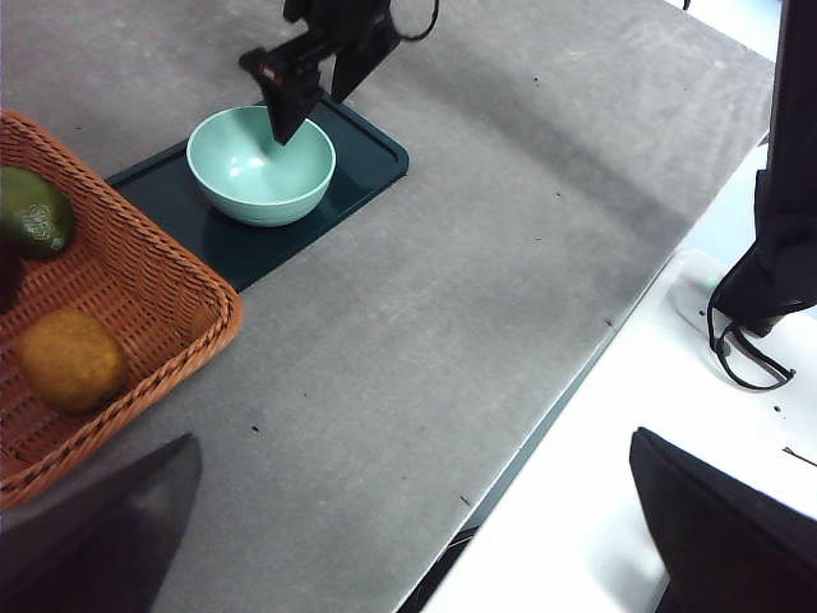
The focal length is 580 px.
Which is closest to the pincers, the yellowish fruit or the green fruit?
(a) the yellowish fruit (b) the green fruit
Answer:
a
